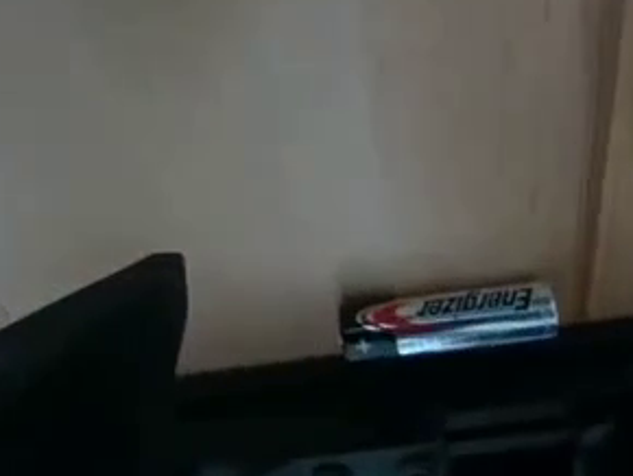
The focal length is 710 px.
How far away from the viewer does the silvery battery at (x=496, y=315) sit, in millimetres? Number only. 163
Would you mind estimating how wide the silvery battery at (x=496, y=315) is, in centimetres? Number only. 1.4
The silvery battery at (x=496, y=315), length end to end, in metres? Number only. 0.050
